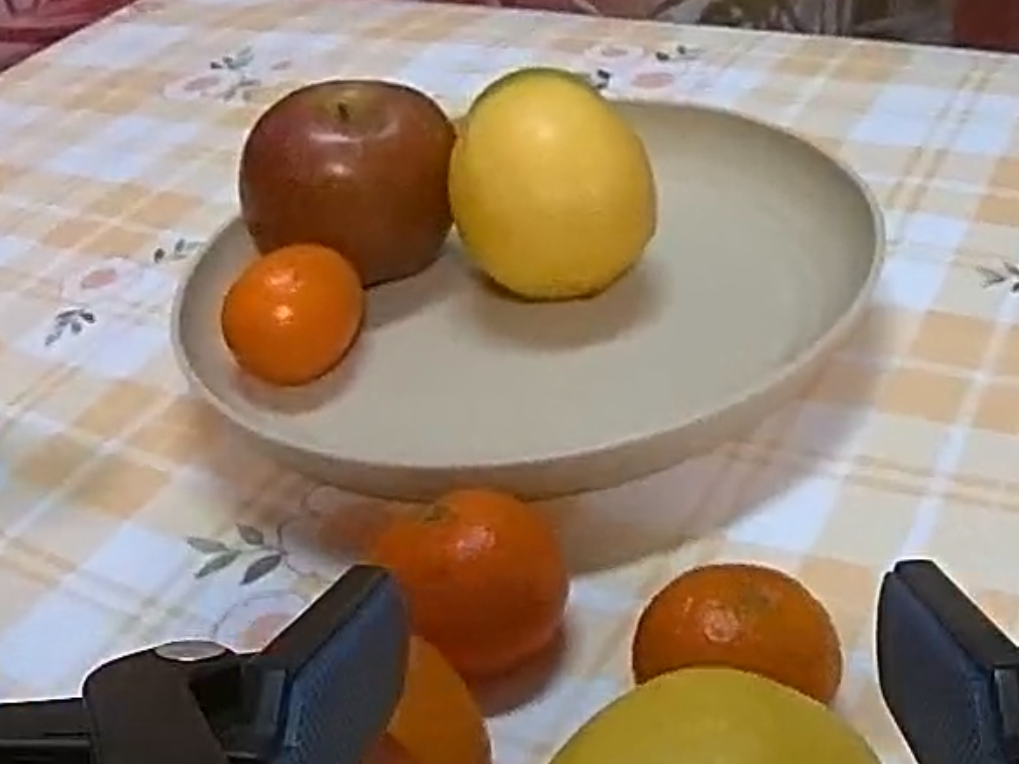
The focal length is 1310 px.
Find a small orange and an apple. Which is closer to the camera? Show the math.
Small orange: at (726, 611), depth ≈ 22.9 cm
Apple: at (348, 161), depth ≈ 36.0 cm
Comparison: 22.9 < 36.0
Answer: small orange
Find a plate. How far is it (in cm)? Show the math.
Position in the image: (464, 383)
Opposite edges: (225, 415), (878, 214)
Apparent size = sqrt((878 - 225)^2 + (415 - 214)^2) = 683 px
Real size ≈ 18.4 cm
Depth = focal length * real size / apparent size = 1310 * 18.4 / 683 = 35.3 cm
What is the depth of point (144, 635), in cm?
27.4
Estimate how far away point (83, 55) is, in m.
0.639
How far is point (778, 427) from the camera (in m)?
0.322
